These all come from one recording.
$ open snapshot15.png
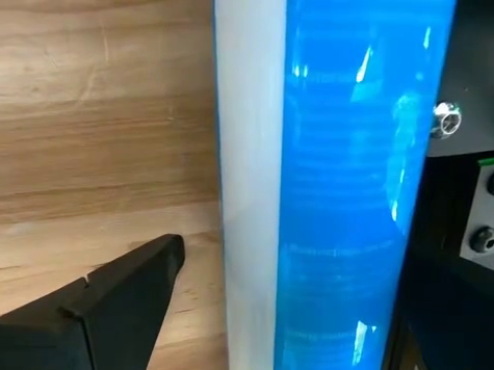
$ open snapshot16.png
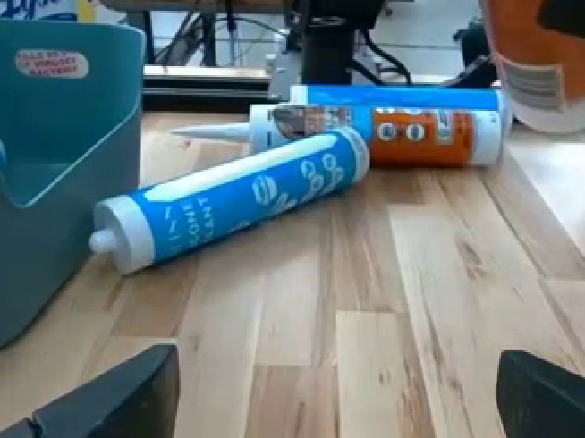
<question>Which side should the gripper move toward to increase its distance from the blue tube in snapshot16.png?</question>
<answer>Right</answer>
